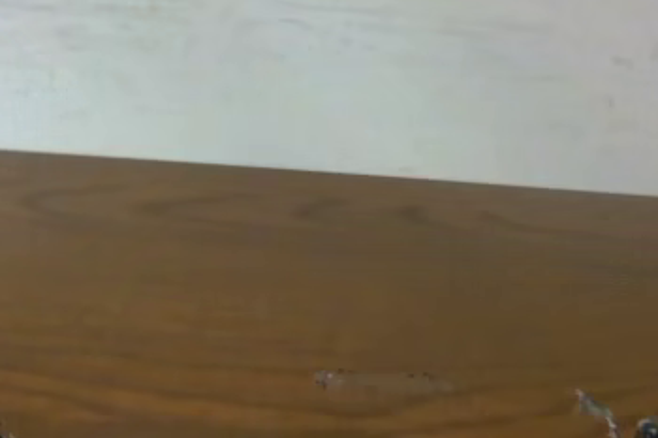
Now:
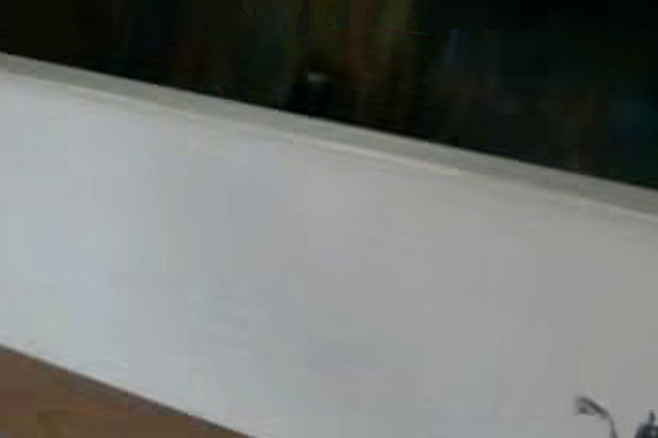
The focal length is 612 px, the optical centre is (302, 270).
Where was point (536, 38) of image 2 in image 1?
out of view
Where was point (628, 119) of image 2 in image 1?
out of view
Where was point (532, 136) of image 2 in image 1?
out of view
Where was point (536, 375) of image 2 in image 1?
out of view
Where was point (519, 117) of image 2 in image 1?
out of view
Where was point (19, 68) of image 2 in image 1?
out of view
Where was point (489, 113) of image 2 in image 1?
out of view
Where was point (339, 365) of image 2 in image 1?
[149, 17]
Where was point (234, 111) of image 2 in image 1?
out of view
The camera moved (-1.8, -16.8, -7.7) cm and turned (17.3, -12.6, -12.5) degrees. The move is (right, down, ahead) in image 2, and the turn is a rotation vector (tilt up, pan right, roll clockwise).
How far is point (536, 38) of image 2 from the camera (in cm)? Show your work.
Same point in image 1: out of view, so can't triangulate
Estimated depth ~ 62.0 cm
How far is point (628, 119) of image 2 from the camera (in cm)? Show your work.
Same point in image 1: out of view, so can't triangulate
Estimated depth ~ 60.8 cm
